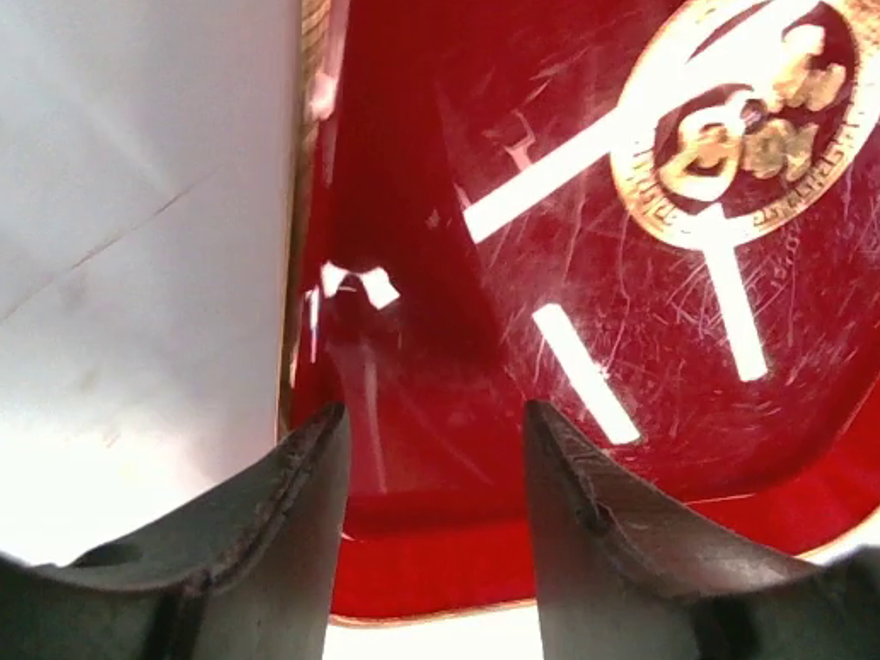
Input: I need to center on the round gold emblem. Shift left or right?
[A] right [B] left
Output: [A]
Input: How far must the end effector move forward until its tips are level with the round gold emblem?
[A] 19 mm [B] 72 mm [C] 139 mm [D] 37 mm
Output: [D]
